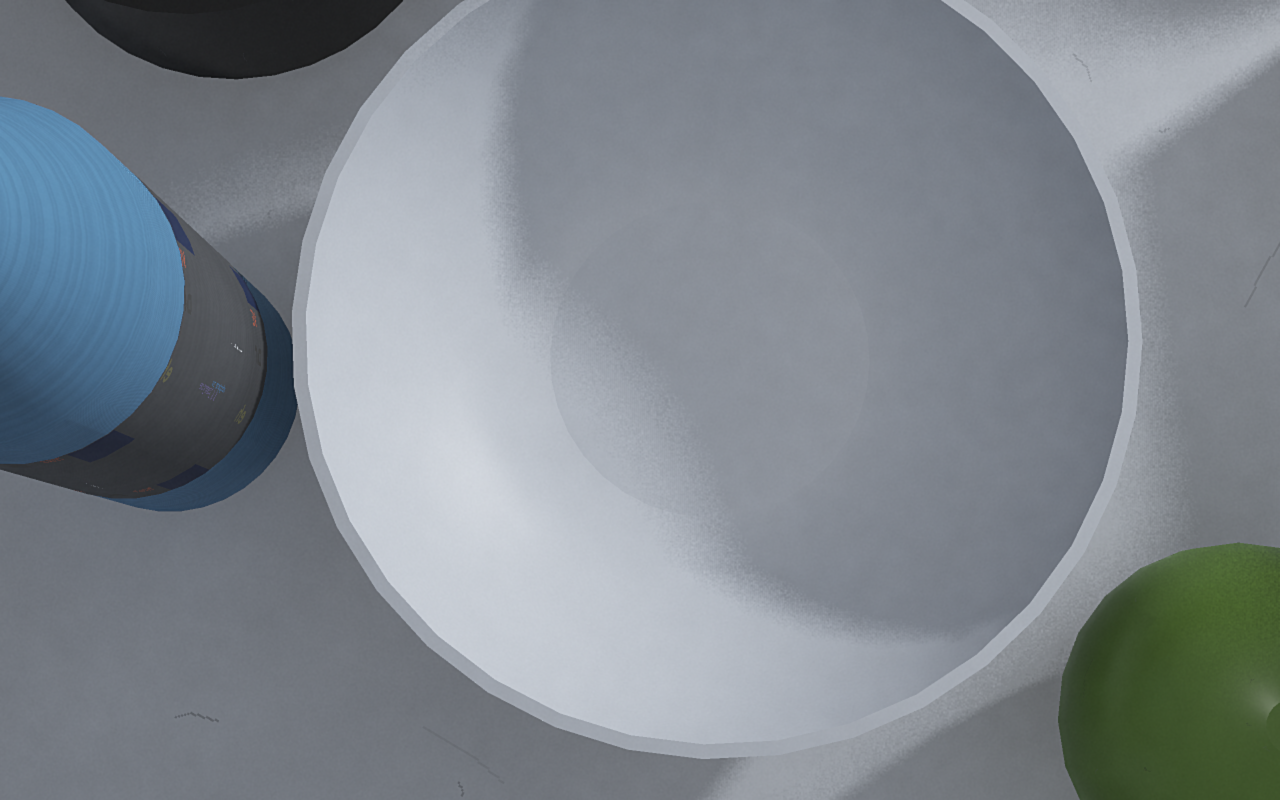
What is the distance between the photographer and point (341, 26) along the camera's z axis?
1.481ft

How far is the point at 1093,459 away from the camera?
1.344ft

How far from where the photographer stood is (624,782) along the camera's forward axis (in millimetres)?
443

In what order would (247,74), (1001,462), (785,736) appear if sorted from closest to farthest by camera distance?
(785,736) < (1001,462) < (247,74)

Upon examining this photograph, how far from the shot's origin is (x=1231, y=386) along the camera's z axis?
0.454 meters

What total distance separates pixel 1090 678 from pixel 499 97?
0.598ft

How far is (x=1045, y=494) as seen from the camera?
419 millimetres

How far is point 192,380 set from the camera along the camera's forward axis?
0.358 meters

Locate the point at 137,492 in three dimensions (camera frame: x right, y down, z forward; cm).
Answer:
(-10.5, 1.9, 40.2)

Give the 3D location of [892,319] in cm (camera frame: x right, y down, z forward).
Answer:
(5.9, -1.9, 45.2)

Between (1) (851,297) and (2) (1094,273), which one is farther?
(1) (851,297)

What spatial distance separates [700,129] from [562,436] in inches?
3.13

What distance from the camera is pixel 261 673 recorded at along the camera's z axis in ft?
1.464

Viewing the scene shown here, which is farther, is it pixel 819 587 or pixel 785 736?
pixel 819 587

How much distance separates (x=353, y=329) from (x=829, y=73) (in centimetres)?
12.4

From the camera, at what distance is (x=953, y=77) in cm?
43.1
